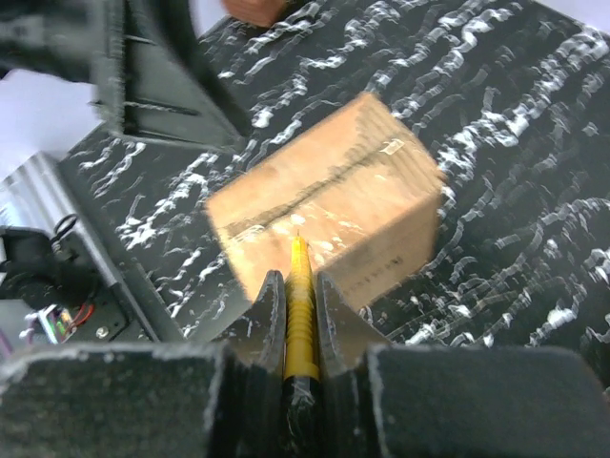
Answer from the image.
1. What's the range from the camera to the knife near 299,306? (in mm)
About 120 mm.
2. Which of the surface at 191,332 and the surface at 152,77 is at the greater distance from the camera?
The surface at 191,332.
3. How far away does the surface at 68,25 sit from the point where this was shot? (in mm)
About 217 mm.
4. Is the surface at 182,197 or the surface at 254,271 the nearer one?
The surface at 254,271.
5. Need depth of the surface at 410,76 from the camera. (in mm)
About 555 mm.
